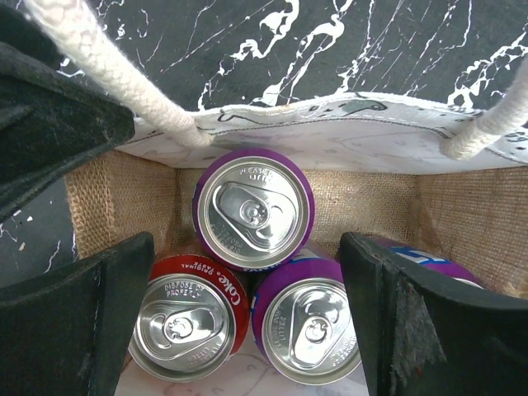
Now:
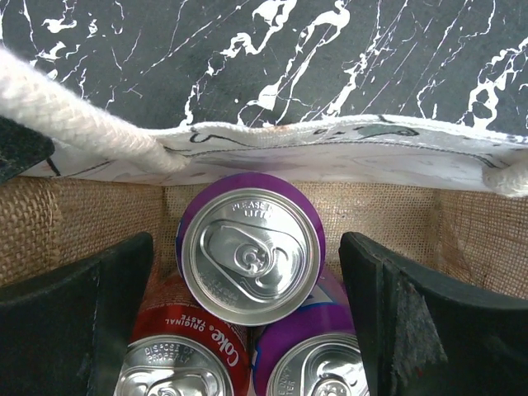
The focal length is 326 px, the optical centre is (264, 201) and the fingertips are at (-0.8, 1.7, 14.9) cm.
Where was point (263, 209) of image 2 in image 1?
[264, 174]
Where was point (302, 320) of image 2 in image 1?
[293, 269]
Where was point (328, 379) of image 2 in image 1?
[314, 316]
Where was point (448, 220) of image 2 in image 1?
[425, 204]
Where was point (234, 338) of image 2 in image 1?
[237, 284]
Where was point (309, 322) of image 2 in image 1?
[299, 270]
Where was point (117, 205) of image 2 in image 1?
[143, 177]
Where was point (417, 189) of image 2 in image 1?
[400, 178]
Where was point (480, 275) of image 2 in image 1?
[448, 247]
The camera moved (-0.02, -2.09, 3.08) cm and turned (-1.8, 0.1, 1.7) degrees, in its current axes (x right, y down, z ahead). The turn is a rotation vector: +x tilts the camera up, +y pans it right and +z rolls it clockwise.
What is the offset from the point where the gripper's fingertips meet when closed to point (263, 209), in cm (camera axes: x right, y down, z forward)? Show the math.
Same point in image 1: (264, 174)
Lens distortion: small
With the camera's turn undone = (264, 174) rotated by (1.8, -0.1, -1.7) degrees = (262, 164)
Parallax in y = 164 − 209 = -45 px
Pixels from centre = 164 − 201 = -37 px
Depth = (focal length × move down − pixels from centre × move ahead) / parallax = (326 × (-2.09) − (-37) × 3.08) / (-45) = (-681.34 − (-113.96)) / (-45) = -567.38 / (-45) = 12.6 cm
Right of the camera = (x − centre x) × depth / focal length = (263 − 264) × 12.6 / 326 = 0.0 cm
Down from the camera = (y − centre y) × depth / focal length = (209 − 201) × 12.6 / 326 = 0.3 cm
Offset = (right, down, depth) − fingertips = (0.0, 0.3, 12.6) − (-0.8, 1.7, 14.9) = (0.8, -1.4, -2.3) cm
Between the fingers? no
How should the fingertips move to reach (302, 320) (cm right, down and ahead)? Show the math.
Same point in image 1: (293, 269)
Lens distortion: small
With the camera's turn undone = (293, 269) rotated by (1.8, -0.1, -1.7) degrees = (294, 257)
Parallax in y = 257 − 320 = -63 px
Pixels from centre = 257 − 201 = 56 px
Depth = (focal length × move down − pixels from centre × move ahead) / parallax = (326 × (-2.09) − 56 × 3.08) / (-63) = (-681.34 − 172.48) / (-63) = -853.82 / (-63) = 13.6 cm
Right of the camera = (x − centre x) × depth / focal length = (302 − 264) × 13.6 / 326 = 1.6 cm
Down from the camera = (y − centre y) × depth / focal length = (320 − 201) × 13.6 / 326 = 5.0 cm
Offset = (right, down, depth) − fingertips = (1.6, 5.0, 13.6) − (-0.8, 1.7, 14.9) = (2.4, 3.3, -1.3) cm
Between the fingers? maybe
